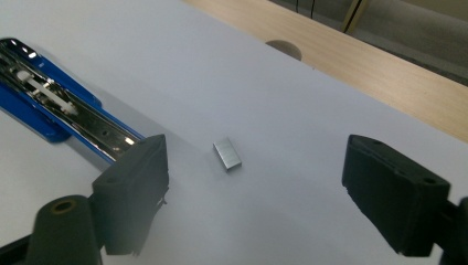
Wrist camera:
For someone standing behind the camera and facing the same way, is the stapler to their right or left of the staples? Left.
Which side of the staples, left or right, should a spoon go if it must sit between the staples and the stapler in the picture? Left.
